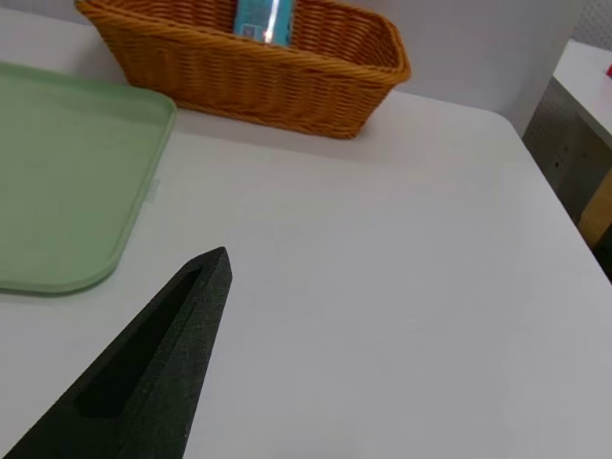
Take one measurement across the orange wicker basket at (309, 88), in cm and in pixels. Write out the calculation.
True span ≈ 26.2 cm
Opposite edges: (97, 31), (404, 80)
Span in the image = √((404 − 97)² + (80 − 31)²) = 311 px
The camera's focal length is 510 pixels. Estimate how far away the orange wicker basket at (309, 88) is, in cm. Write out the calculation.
Depth = focal length × true span / span in the image = 510 × 26.2 / 311 = 43.0 cm
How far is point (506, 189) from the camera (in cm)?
53.6
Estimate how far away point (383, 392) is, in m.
0.304
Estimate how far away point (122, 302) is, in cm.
30.3
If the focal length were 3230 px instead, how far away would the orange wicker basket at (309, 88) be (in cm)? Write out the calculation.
Depth = focal length × true span / span in the image = 3230 × 26.2 / 311 = 272.1 cm
